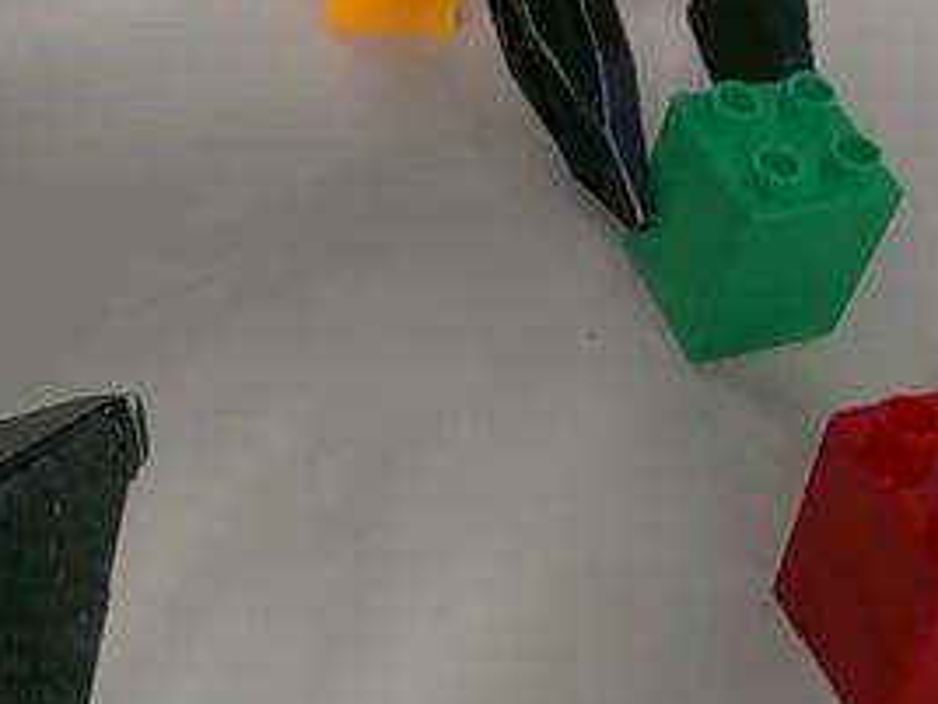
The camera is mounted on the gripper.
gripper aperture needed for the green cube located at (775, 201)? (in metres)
~0.051 metres
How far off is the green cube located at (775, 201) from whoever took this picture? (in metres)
~0.231 metres
